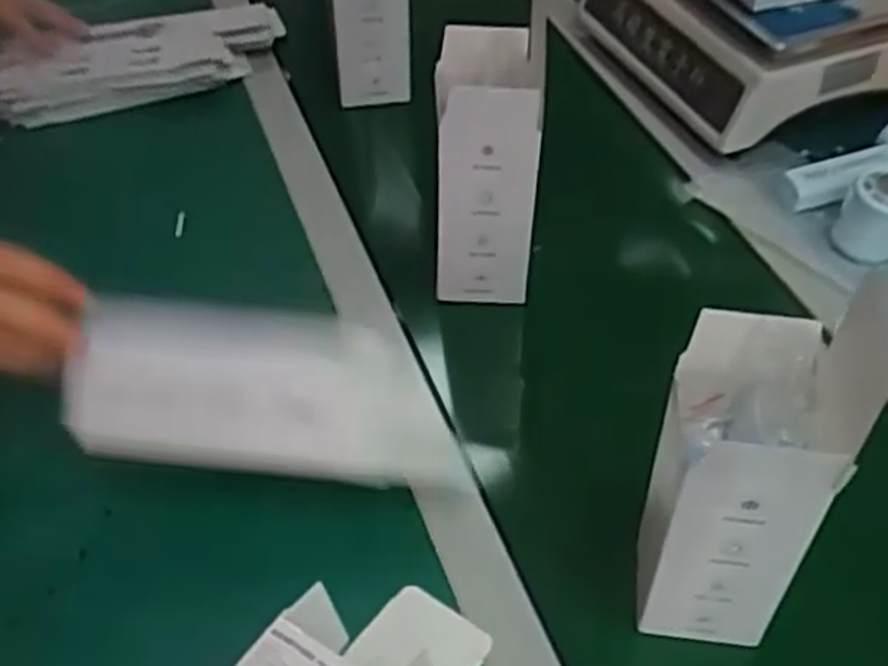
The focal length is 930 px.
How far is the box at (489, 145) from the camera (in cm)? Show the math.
Edge pixels: (489, 26), (489, 304)
Physical size ≈ 21.2 cm
Size in the image = 304 - 26 = 278 px
Distance from the camera = focal length · physical size / size in the image = 930 · 21.2 / 278 = 70.9 cm
